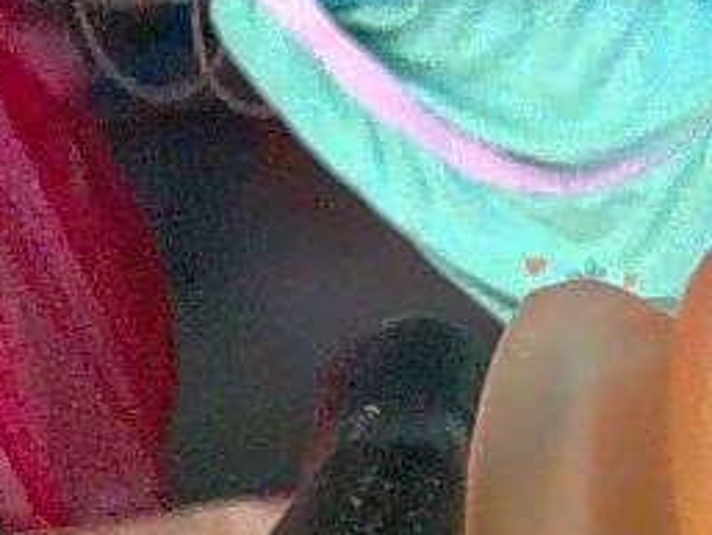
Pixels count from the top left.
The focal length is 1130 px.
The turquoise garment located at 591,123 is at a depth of 44.5 centimeters.
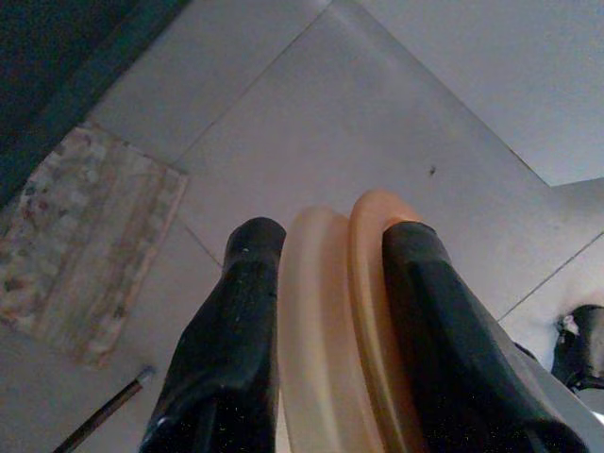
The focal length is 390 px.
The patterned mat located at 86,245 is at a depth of 72.2 centimeters.
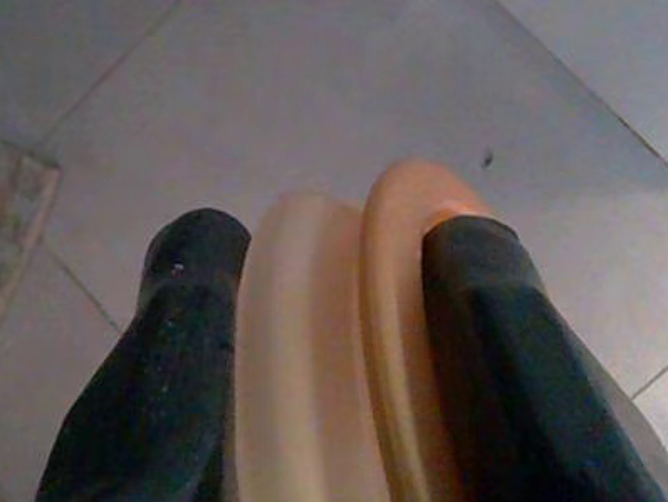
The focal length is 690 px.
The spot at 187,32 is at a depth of 67.3 centimeters.
